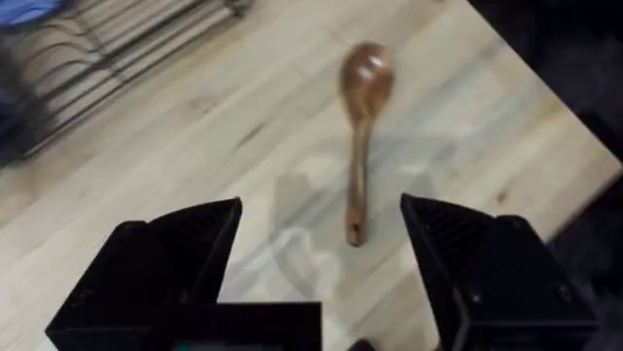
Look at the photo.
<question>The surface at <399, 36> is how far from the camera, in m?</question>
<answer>0.475</answer>
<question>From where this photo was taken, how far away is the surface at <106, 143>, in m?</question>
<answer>0.443</answer>
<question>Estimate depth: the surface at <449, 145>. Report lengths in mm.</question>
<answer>457</answer>
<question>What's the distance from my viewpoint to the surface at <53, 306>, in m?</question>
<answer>0.416</answer>
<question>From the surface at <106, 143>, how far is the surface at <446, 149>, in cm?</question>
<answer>42.7</answer>
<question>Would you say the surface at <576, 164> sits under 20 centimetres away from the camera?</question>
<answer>No.</answer>
